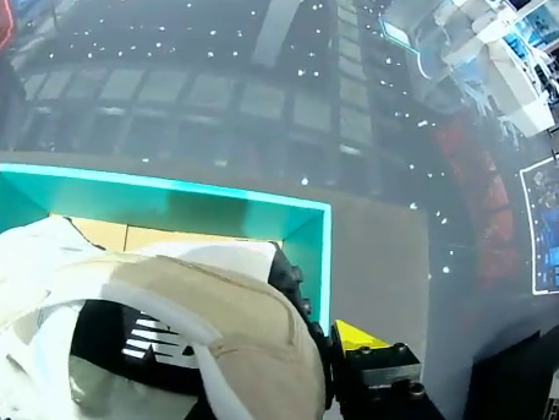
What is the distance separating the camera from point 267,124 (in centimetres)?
40.1

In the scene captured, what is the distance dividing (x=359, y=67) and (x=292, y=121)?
0.25 m

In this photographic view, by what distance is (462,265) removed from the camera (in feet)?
1.46

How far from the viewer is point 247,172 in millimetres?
370

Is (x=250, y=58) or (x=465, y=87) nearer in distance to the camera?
(x=250, y=58)

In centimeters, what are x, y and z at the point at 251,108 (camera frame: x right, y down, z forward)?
(-4.9, -16.6, 40.2)

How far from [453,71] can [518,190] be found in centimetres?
49.1

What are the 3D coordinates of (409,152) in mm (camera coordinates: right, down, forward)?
(261, -123, 475)

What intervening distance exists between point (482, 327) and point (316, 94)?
63.7 cm

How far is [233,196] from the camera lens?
0.684 ft

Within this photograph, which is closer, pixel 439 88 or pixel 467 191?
pixel 467 191

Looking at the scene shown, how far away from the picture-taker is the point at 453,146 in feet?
1.76

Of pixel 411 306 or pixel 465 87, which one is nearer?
pixel 411 306

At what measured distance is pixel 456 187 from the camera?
0.50 metres

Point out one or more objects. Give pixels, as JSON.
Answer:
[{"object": "shoe", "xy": [264, 370]}]

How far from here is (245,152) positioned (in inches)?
14.89

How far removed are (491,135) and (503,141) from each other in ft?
0.36

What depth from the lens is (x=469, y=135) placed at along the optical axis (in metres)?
0.58
